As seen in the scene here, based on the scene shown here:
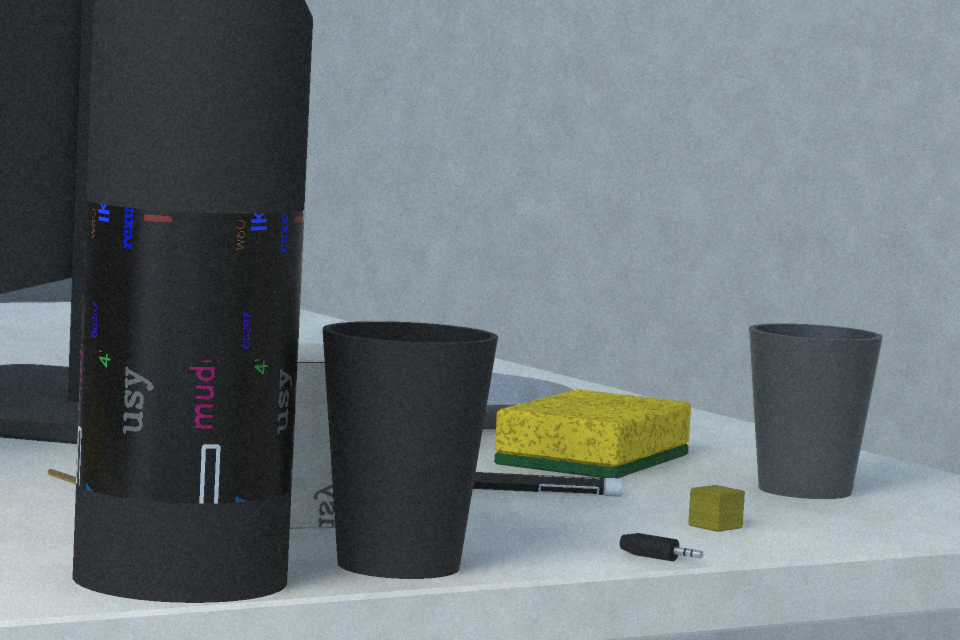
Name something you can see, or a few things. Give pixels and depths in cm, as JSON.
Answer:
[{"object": "pencil", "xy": [549, 484], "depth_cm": 137.2}]

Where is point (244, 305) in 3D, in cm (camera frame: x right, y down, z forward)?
(-9.3, -0.6, 107.5)

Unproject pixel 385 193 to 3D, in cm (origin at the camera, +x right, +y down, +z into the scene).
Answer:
(-19.1, -25.5, 551.0)

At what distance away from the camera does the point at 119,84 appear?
1.068 meters

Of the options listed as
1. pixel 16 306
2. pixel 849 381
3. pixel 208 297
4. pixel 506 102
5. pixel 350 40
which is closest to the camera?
pixel 208 297

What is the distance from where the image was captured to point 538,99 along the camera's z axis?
510.6cm

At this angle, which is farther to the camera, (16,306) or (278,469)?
(16,306)

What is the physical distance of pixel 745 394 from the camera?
15.326 ft

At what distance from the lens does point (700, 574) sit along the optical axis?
1.204 m

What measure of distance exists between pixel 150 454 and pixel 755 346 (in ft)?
1.411

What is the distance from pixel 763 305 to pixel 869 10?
21.40 inches

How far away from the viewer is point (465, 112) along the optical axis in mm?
5289

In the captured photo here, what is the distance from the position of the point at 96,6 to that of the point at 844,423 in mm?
494

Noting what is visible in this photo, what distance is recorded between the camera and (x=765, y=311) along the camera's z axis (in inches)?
182.15

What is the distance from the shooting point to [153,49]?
1059mm

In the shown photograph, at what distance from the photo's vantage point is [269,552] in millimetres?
1100

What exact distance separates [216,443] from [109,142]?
0.412 ft

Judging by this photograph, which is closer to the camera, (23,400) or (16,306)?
(23,400)
